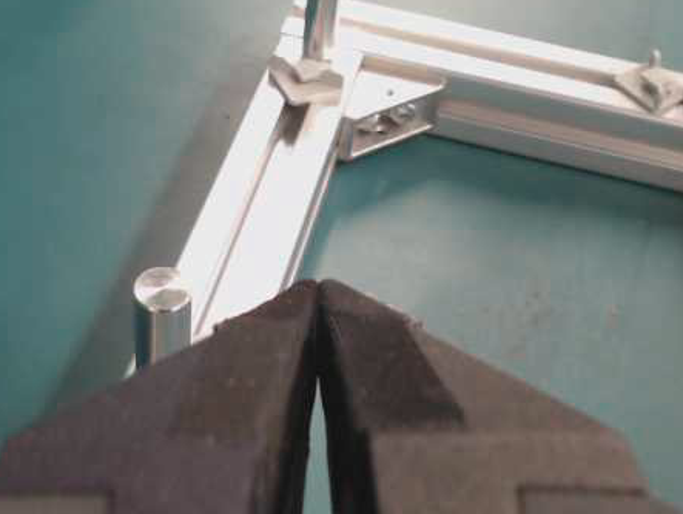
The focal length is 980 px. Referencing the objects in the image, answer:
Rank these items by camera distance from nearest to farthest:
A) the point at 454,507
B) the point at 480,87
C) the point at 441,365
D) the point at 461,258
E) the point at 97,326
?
1. the point at 454,507
2. the point at 441,365
3. the point at 97,326
4. the point at 461,258
5. the point at 480,87

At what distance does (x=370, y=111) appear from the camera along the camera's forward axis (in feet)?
1.105

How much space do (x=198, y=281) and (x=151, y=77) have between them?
0.130m

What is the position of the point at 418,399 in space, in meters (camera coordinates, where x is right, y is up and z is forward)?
(0.007, -0.013, 0.089)

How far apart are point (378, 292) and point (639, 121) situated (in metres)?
0.116

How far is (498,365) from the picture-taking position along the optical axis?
298 millimetres

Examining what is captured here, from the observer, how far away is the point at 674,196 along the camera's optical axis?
36.3 centimetres

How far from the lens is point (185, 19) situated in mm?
402

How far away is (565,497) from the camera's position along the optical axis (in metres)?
0.072

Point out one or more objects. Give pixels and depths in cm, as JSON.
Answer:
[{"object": "pin", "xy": [162, 314], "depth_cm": 19.5}]

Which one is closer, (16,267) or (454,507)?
(454,507)

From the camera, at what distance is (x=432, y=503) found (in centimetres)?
7.1

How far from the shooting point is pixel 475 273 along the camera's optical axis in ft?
1.060

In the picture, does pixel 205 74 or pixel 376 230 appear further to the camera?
pixel 205 74

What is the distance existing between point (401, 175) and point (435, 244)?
3.5 centimetres

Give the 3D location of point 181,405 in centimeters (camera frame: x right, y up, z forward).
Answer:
(-1.5, -1.4, 8.9)

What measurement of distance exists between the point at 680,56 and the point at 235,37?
19.0cm

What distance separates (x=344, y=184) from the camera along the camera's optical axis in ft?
1.132
